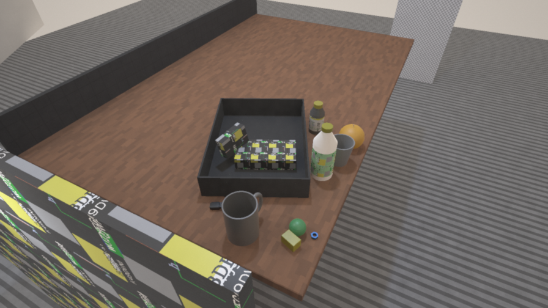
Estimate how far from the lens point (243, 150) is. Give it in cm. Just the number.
94.9
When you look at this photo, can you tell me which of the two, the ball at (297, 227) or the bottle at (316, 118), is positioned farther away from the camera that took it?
bottle
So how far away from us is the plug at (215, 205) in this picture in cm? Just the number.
82.5
